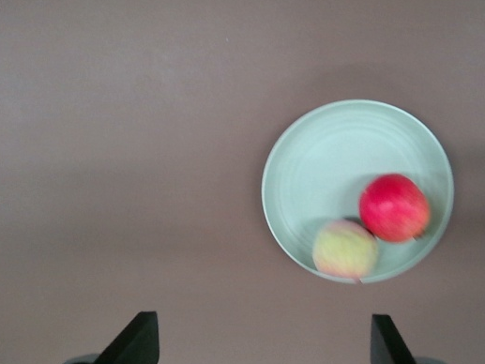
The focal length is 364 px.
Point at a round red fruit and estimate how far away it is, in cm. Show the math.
Location: (393, 207)
Edge pixels: (368, 184), (420, 236)
Apparent span = sqrt((420 - 368)**2 + (236 - 184)**2) = 74 px
Actual span ~ 8.1 cm
Distance from the camera = focal length * actual span / apparent span = 364 * 8.1 / 74 = 39.8 cm
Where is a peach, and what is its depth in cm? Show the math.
Location: (345, 250)
Edge pixels: (313, 243), (378, 255)
Apparent span = sqrt((378 - 313)**2 + (255 - 243)**2) = 66 px
Actual span ~ 7.5 cm
Distance from the camera = focal length * actual span / apparent span = 364 * 7.5 / 66 = 41.4 cm
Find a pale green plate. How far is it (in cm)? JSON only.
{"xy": [327, 157], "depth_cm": 44.7}
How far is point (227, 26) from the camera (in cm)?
42.8
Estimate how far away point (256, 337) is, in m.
0.521
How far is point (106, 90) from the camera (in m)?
0.461
